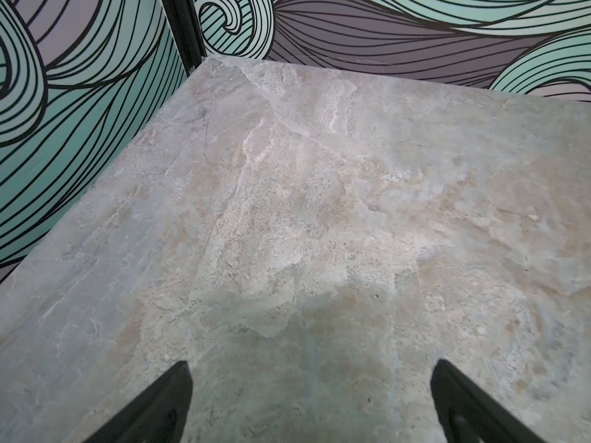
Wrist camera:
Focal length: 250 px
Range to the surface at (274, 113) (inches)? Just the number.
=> 11.8
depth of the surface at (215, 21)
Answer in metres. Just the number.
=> 0.386
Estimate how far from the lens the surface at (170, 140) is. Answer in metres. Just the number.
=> 0.272
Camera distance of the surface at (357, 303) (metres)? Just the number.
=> 0.168
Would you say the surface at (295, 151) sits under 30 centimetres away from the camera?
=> yes
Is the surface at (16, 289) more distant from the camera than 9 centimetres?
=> yes
